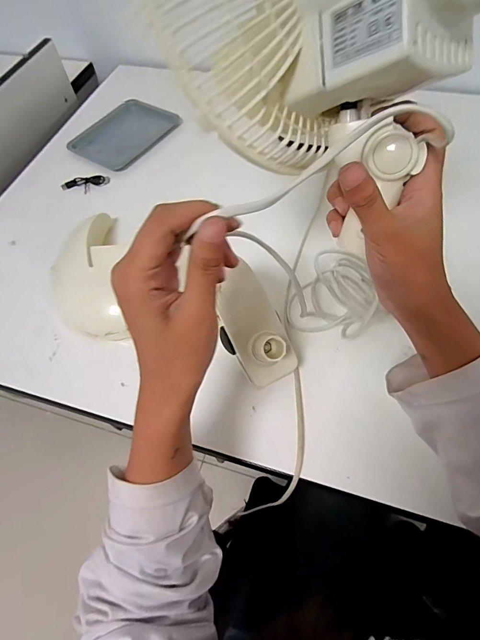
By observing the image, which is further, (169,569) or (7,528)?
(7,528)

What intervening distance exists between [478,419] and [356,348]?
6.43 inches

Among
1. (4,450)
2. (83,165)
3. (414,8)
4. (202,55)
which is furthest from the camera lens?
(4,450)

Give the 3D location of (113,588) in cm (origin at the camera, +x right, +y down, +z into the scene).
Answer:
(-8.3, 17.6, 24.9)

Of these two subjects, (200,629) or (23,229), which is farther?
(23,229)

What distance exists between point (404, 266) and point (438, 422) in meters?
0.13

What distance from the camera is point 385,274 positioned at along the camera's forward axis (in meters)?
0.24

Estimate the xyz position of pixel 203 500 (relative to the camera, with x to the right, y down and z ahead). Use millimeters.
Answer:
(-27, 136, 286)

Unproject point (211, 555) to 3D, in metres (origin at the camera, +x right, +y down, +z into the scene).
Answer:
(-0.022, 0.180, 0.289)

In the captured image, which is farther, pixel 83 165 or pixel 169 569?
pixel 83 165

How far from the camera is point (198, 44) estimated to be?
207 mm

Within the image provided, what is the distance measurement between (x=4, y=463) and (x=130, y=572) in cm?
121.2

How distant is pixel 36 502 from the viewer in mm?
1266

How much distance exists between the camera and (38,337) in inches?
17.83

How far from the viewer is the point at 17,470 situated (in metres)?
1.24

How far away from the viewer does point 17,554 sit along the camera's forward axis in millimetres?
1229

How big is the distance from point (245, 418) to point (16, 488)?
121.2cm

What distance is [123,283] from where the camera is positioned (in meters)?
0.20

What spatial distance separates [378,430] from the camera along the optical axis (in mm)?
367

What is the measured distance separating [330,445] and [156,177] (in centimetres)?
48.3

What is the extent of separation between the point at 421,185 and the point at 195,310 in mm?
159

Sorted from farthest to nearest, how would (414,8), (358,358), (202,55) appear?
1. (358,358)
2. (202,55)
3. (414,8)

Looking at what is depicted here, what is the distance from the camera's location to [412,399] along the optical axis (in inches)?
11.52
